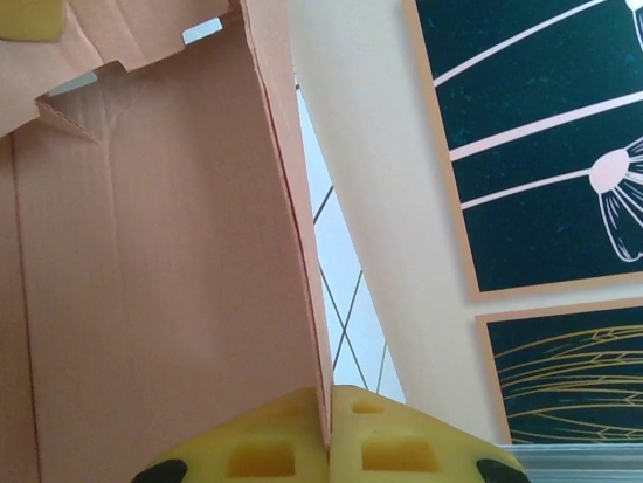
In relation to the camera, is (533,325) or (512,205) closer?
(512,205)

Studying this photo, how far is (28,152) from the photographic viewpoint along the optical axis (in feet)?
0.434

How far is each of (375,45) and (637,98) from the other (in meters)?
0.228

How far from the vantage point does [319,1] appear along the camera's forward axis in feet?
1.332

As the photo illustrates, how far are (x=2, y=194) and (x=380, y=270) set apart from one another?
0.424 m

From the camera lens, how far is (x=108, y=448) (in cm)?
12.6

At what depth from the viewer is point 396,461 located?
72 mm

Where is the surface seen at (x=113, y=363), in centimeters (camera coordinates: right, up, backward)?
(-5.7, -3.3, -12.6)

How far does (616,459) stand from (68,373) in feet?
2.189

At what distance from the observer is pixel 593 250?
0.464 metres

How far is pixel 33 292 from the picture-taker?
0.131m

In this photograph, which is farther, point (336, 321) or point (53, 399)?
point (336, 321)

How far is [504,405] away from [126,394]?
0.569m

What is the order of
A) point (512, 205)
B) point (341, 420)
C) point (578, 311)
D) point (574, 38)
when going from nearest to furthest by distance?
point (341, 420) < point (574, 38) < point (512, 205) < point (578, 311)

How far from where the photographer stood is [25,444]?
126mm

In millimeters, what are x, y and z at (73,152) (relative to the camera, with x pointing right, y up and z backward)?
(-71, 25, -130)

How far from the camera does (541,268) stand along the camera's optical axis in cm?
48.6

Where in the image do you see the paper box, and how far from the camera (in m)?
(156, 259), 0.126 m
